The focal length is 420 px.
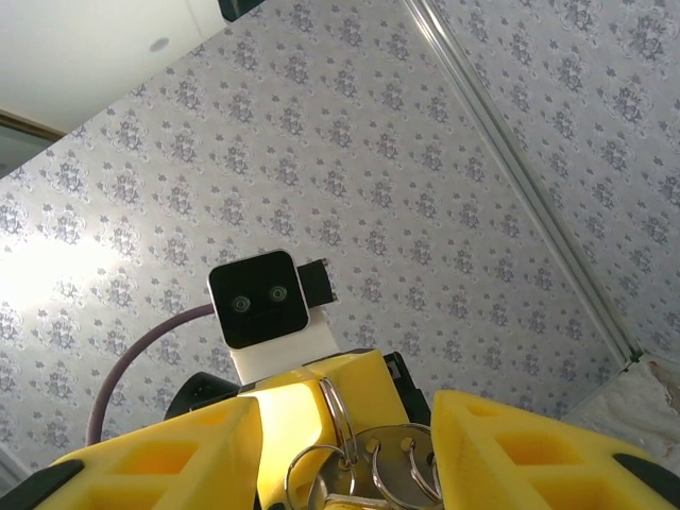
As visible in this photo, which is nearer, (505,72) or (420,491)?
(420,491)

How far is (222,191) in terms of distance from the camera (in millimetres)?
709

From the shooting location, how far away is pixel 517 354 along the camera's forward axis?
2.709ft

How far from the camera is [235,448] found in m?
0.07

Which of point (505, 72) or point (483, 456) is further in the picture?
point (505, 72)

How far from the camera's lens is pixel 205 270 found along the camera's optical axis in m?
0.72

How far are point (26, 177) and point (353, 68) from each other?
0.57m

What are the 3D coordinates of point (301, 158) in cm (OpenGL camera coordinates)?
(-7.0, 16.9, -72.6)

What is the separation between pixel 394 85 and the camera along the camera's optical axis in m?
0.74

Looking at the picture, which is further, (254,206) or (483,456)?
(254,206)

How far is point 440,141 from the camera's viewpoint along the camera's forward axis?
763mm

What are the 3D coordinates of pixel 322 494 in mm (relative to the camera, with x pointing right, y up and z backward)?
(-5, -67, -116)

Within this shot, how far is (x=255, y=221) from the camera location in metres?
0.72

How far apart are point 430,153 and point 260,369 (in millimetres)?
642

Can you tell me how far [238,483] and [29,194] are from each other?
2.529 feet

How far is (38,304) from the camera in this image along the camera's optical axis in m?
0.68

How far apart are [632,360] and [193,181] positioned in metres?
0.92

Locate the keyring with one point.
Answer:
[338,417]
